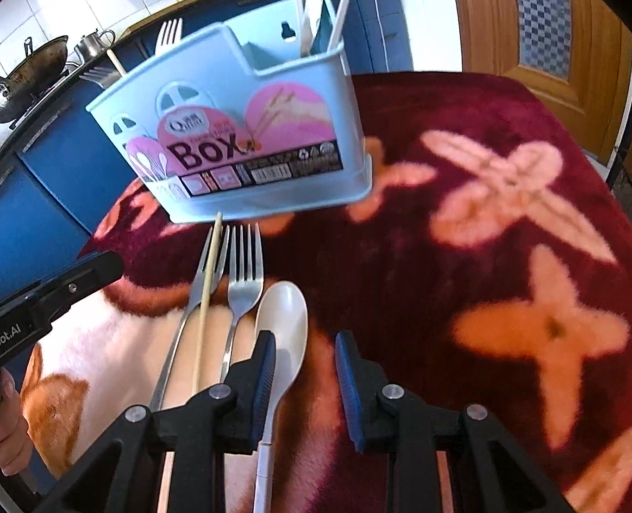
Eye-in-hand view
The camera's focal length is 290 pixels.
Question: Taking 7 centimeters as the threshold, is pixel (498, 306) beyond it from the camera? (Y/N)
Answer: Y

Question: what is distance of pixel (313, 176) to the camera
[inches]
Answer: ~7.3 inches

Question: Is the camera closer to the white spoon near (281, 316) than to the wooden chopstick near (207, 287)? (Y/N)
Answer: Y

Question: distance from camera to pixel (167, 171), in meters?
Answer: ~0.190 meters

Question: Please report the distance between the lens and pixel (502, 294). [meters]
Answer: ~0.121 meters

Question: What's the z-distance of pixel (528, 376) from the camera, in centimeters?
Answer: ~9.3 centimeters

